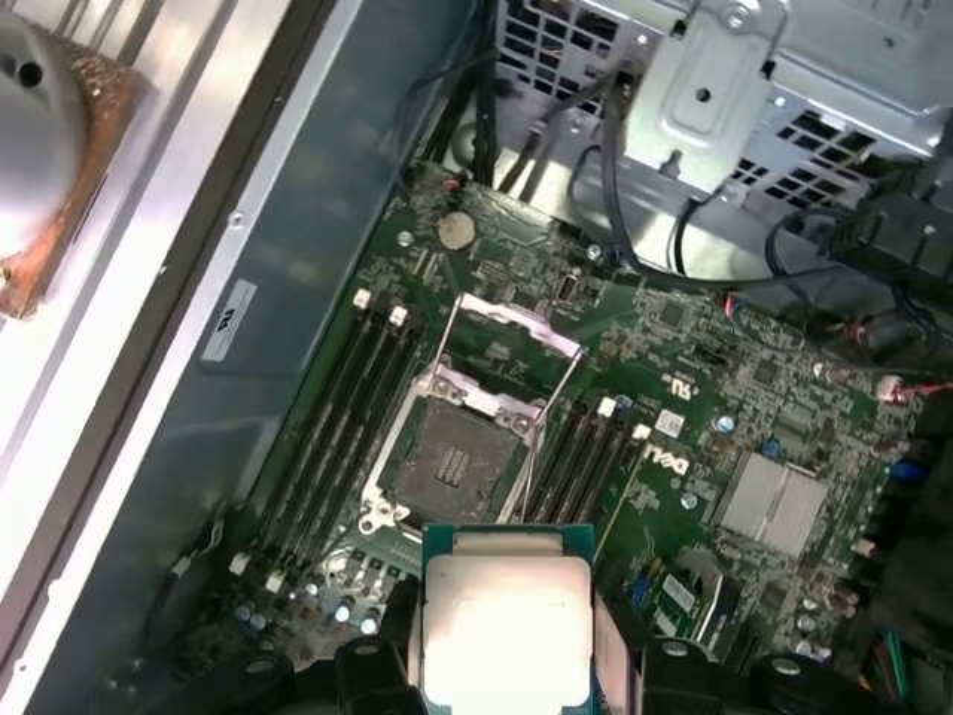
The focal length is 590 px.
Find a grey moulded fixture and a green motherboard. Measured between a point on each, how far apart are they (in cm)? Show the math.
Grey moulded fixture: at (40, 97), depth ≈ 30.9 cm
Green motherboard: at (716, 458), depth ≈ 31.1 cm
Difference in the image plane ≈ 40.6 cm
Depth difference = 31.1 - 30.9 = 0.2 cm
Straight-line distance = √(difference in the image plane² + depth difference²) = √(40.6² + 0.2²) = 40.6 cm
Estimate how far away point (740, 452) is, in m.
0.312
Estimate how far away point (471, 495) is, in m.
0.310
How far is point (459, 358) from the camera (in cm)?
31.5
